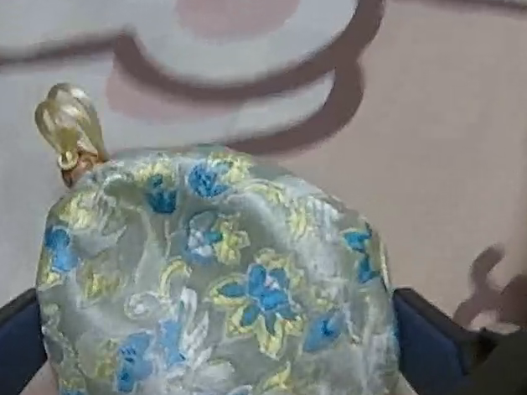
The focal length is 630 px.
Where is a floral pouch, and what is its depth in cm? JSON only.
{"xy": [218, 304], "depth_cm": 11.4}
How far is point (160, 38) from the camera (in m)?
0.25
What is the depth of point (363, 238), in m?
0.12
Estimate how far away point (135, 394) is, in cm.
11.0
